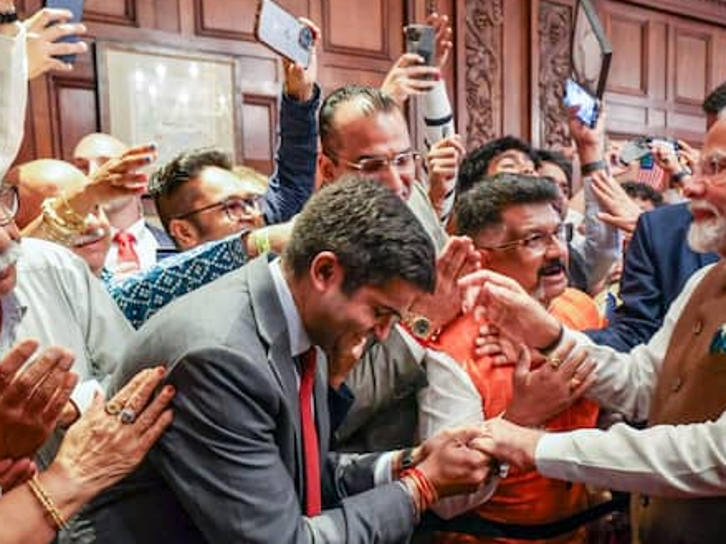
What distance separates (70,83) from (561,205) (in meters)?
2.65

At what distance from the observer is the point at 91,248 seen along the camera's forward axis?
71.5 inches

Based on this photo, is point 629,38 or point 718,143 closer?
point 718,143

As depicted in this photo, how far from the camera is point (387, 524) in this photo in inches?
48.7

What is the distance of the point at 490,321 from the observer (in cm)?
161

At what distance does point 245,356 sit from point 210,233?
1095mm

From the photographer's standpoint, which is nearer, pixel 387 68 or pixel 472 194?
pixel 472 194

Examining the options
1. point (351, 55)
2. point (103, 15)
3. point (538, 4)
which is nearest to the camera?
point (103, 15)

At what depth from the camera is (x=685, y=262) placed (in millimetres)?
2051

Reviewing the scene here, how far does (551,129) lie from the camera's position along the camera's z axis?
18.4ft

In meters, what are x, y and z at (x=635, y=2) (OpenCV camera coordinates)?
(2.23, -2.23, 6.05)

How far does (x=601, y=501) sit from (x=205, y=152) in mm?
1514

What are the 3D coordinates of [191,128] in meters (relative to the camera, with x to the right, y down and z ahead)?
(-0.97, -0.81, 3.78)

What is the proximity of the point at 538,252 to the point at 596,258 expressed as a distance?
1347mm

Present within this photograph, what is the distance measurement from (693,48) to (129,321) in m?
6.46

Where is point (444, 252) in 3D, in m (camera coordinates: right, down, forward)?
(0.18, -0.04, 1.57)

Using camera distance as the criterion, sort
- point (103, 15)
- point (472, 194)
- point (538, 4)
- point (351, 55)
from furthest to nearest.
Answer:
point (538, 4)
point (351, 55)
point (103, 15)
point (472, 194)

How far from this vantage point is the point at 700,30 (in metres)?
6.60

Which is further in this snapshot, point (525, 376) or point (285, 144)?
point (285, 144)

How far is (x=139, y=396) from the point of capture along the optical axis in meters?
1.01

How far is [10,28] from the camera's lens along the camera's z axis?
1504mm

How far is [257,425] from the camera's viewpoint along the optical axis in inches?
42.8

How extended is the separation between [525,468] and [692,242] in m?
0.59
